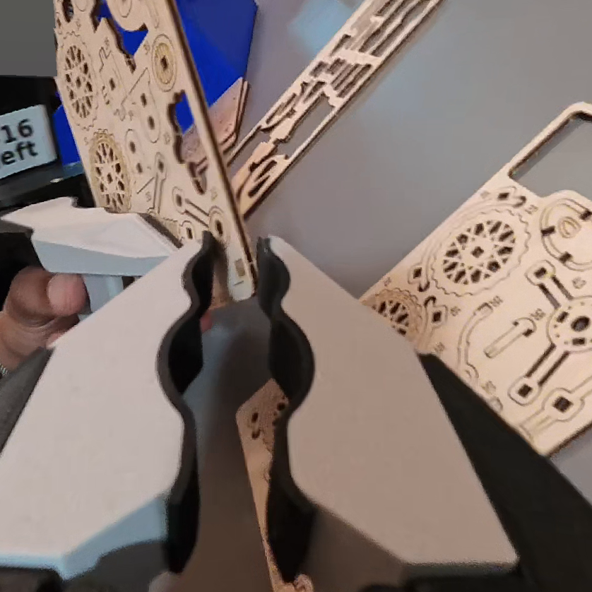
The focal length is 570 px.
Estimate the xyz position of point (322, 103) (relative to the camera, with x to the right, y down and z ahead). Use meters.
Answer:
(0.013, -0.117, 0.349)

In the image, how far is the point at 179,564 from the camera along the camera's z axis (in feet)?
0.265

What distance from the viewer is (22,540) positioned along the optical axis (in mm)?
63

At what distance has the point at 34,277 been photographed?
22.4 centimetres

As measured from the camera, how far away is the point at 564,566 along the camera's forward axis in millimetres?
67

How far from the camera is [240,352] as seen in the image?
0.850 feet

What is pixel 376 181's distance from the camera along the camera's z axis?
0.257 meters

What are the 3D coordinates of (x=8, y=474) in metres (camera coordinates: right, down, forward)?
(-0.037, 0.023, 0.069)

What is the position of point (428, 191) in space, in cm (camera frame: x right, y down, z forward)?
(4.9, -4.1, 22.8)

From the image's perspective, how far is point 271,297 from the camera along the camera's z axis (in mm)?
126

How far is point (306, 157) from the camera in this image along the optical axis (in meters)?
0.324

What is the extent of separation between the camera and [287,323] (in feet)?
0.339
